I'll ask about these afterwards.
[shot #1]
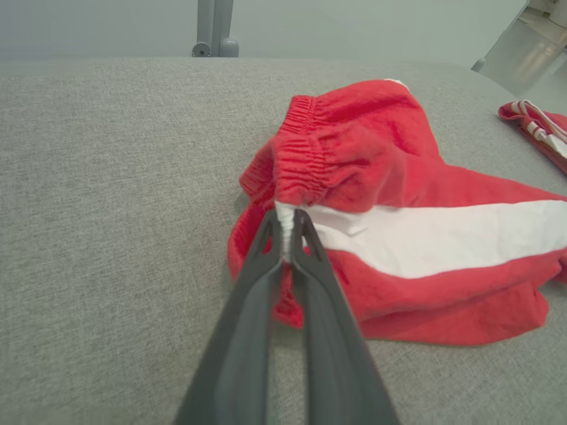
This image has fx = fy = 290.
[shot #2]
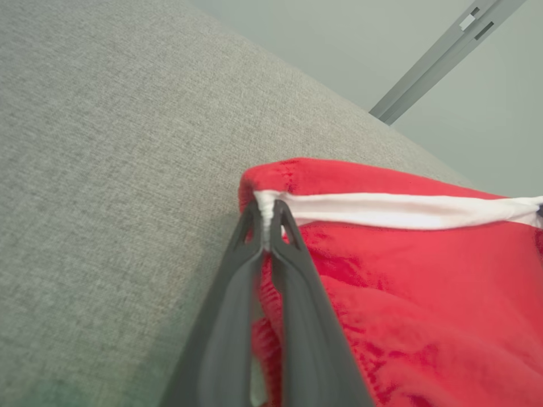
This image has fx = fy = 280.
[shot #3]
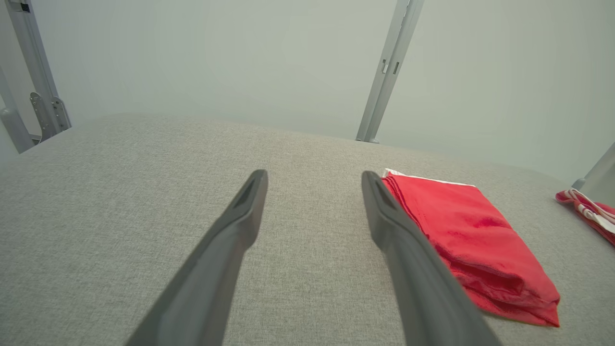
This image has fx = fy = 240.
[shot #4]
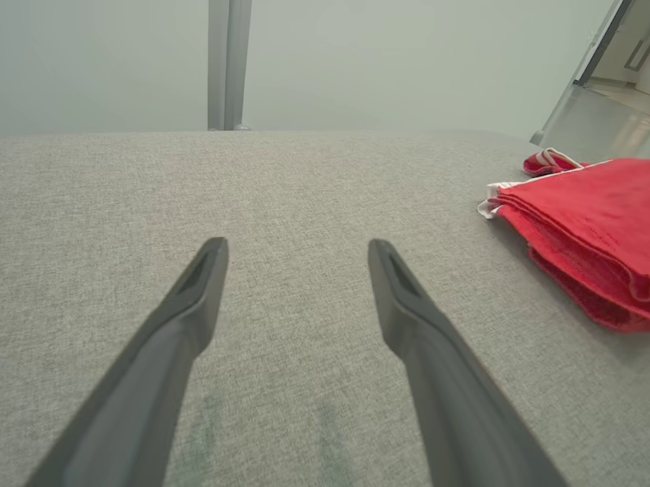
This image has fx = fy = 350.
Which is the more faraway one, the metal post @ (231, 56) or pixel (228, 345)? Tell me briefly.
It's the metal post @ (231, 56).
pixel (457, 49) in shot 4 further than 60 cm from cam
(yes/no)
Yes.
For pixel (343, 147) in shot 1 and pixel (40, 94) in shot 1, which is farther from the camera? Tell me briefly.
That would be pixel (40, 94) in shot 1.
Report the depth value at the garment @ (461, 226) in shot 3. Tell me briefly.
It's 22.9 cm away.
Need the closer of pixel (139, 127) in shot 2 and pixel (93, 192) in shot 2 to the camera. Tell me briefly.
Pixel (93, 192) in shot 2 is nearer the lens.
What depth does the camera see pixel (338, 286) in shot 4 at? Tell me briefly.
It's about 20.2 cm away.
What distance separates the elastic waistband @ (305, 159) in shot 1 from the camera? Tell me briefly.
Roughly 11.7 cm.
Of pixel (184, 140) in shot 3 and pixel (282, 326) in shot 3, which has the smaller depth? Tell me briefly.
Pixel (282, 326) in shot 3 is in front.
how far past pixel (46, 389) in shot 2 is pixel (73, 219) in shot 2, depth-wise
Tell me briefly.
Something like 2.4 cm.
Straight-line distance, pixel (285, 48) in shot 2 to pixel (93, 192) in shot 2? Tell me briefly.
roughly 54.7 cm
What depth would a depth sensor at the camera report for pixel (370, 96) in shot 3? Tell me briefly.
I'd say 74.9 cm.
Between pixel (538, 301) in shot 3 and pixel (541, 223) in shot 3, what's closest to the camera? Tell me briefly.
Should be pixel (538, 301) in shot 3.
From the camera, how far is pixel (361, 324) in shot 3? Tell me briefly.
That's 18.5 cm.
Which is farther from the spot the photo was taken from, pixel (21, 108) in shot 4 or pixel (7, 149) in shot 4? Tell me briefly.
That would be pixel (21, 108) in shot 4.
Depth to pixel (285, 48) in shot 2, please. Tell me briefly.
Roughly 54.5 cm.
